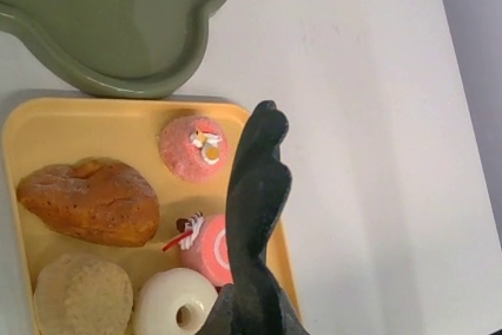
After rotating the image 180 degrees, would the white donut at [177, 295] be shown lower than the pink round cake at [195, 150]?
1) no 2) yes
1) no
Going to the white donut at [177, 295] and then back again, does the gripper move rightward first, in the camera's view?
1) yes 2) no
2) no
In standard image coordinates, where y grows downward, which of the white donut at [177, 295] or the pink round cake at [195, 150] has the smaller y value?
1) the white donut 2) the pink round cake
2) the pink round cake
